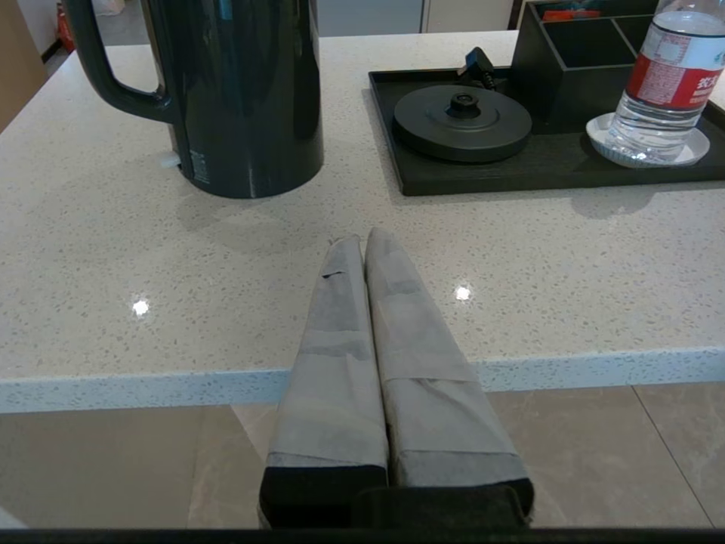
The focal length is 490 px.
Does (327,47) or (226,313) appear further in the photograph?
(327,47)

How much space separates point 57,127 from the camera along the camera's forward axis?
534 millimetres

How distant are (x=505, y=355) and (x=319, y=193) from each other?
224 mm

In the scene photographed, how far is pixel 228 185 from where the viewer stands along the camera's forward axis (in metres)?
0.434

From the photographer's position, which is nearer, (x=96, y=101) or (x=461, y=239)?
(x=461, y=239)

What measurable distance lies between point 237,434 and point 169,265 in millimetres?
943

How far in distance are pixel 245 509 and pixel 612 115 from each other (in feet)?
3.395

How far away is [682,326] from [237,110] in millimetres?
362

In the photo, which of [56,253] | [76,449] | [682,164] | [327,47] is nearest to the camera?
[56,253]

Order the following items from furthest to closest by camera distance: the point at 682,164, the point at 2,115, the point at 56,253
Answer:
the point at 2,115 → the point at 682,164 → the point at 56,253

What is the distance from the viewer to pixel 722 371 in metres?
0.353

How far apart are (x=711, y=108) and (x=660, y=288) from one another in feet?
0.978

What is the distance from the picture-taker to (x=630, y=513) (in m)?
1.107

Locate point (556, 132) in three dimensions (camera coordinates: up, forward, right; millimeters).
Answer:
(147, 538, 202)

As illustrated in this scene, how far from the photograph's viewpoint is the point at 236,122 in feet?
1.299

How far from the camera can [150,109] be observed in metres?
0.390

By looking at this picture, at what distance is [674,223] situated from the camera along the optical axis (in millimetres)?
437

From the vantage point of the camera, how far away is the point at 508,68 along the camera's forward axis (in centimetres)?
61.5

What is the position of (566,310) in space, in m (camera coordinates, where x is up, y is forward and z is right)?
(-0.027, 0.359, 0.142)

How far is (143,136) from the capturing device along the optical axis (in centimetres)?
52.3

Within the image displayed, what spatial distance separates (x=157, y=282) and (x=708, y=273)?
419 millimetres

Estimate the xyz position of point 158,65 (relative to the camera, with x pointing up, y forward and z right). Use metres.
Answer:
(0.166, 0.379, -0.164)
